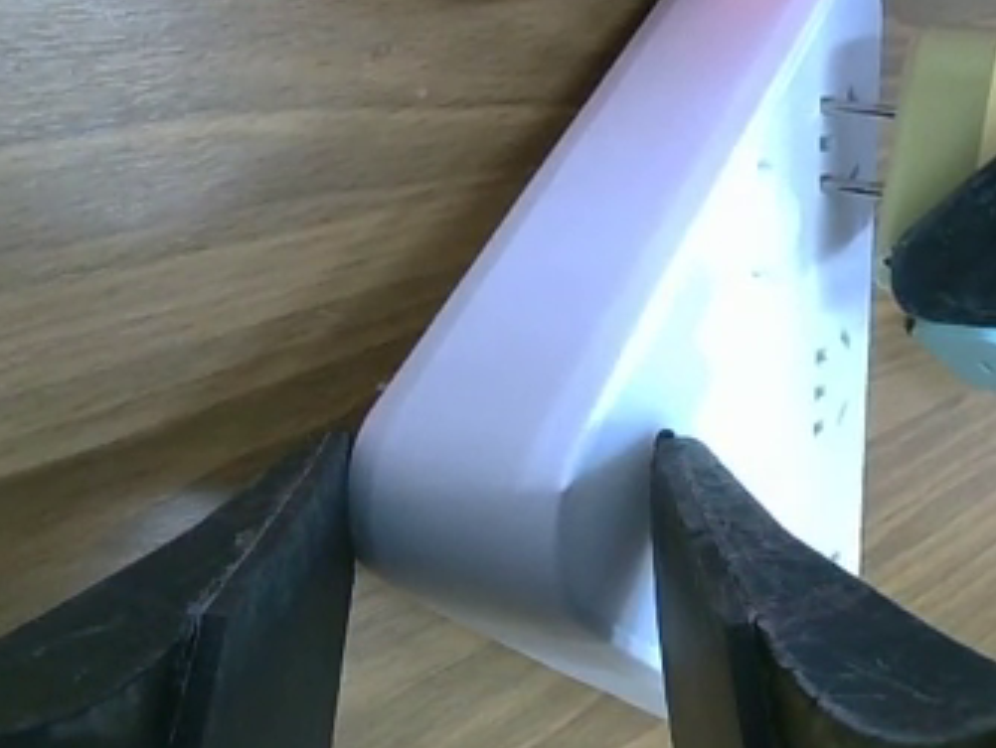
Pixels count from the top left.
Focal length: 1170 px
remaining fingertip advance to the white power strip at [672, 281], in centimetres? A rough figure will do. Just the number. 2
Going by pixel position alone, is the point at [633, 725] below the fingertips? yes
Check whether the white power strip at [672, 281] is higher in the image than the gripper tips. yes
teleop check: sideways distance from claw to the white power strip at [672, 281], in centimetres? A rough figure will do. right: 2
